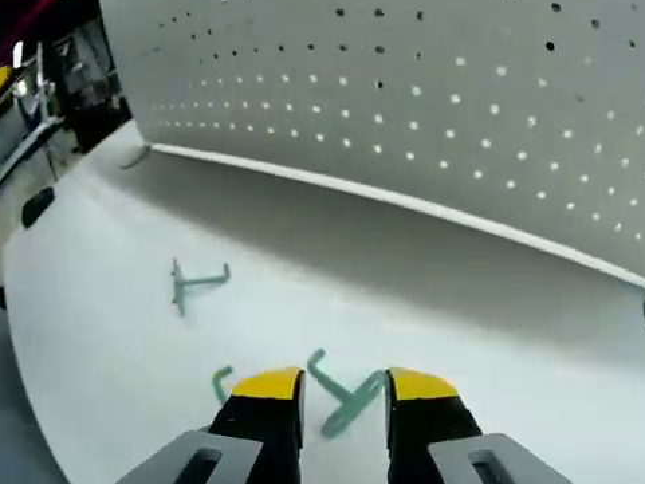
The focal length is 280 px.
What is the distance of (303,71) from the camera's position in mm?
181

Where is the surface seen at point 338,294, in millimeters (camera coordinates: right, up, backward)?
(10, -34, -180)

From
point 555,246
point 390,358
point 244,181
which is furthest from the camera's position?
point 244,181

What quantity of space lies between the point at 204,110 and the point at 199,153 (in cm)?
7.2

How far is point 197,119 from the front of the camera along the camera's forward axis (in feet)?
0.91

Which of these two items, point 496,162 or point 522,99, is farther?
point 496,162

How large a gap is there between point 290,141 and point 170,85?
17.3 centimetres

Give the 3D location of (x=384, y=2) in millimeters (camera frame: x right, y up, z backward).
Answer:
(33, 140, -118)

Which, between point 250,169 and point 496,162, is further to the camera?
point 250,169

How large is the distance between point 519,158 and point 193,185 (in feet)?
0.99

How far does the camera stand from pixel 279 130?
236mm

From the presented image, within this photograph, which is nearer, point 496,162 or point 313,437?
point 313,437

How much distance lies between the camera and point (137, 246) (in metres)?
0.23

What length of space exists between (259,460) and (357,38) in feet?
0.67

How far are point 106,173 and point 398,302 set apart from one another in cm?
47.1

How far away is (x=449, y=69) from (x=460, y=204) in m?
0.10

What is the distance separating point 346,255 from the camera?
7.89 inches

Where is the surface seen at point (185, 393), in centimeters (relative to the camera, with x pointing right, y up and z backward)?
(-8.6, -9.3, -14.2)

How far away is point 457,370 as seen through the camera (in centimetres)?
13.6

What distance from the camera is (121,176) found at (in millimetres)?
339

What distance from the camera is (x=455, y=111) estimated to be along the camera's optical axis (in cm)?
15.1

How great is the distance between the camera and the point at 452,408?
0.08m

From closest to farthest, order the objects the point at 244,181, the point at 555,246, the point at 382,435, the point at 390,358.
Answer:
1. the point at 382,435
2. the point at 390,358
3. the point at 555,246
4. the point at 244,181
